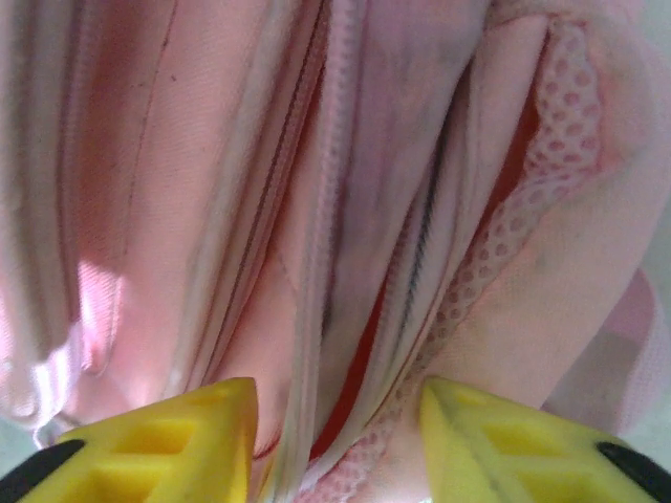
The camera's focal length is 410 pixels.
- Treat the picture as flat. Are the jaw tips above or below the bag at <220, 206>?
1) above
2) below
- 2)
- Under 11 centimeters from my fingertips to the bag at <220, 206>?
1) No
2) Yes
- 2)
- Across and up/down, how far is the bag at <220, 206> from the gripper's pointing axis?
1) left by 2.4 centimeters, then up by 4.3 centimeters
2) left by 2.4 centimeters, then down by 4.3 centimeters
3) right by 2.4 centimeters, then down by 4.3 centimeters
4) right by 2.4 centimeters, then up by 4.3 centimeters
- 1)
